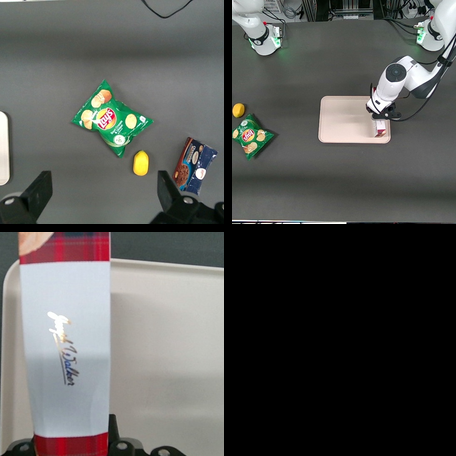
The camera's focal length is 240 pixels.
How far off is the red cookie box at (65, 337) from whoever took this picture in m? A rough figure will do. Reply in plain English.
0.10 metres.
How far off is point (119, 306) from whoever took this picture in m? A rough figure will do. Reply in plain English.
0.25 metres.
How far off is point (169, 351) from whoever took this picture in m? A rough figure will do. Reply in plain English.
0.26 metres.
